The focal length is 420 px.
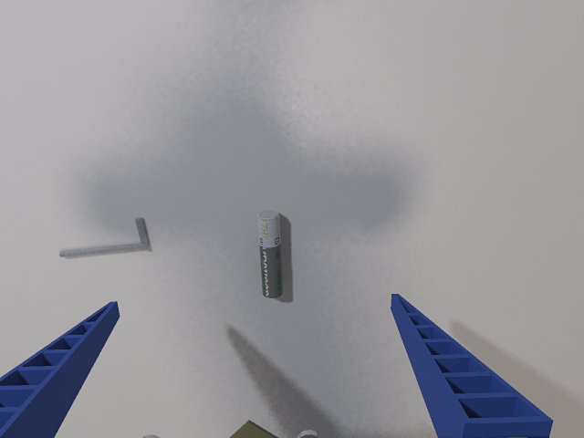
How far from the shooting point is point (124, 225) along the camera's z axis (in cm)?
20.7

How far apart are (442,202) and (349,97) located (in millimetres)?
70

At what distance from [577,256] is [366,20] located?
16.5 cm

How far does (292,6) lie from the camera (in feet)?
0.57

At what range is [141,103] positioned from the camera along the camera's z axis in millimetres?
186

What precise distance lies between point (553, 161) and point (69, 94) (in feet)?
0.73

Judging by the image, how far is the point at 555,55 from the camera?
186mm

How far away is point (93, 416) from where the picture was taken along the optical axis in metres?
0.25

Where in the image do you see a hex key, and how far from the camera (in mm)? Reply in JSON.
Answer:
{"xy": [112, 248], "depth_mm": 208}

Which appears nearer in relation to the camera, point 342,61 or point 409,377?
point 342,61

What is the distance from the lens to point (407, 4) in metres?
0.17

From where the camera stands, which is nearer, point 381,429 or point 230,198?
point 230,198

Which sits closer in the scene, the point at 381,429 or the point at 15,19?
the point at 15,19

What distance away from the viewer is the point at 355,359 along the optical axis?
9.61 inches

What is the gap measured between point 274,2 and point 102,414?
24.3cm

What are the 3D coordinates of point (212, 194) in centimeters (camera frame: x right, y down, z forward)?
(-3.8, -1.2, 20.3)

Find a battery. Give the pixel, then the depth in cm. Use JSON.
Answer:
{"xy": [270, 254], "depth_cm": 20.5}

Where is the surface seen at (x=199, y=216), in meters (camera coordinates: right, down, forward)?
(-0.045, -0.001, 0.207)

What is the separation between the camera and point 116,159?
0.20 meters
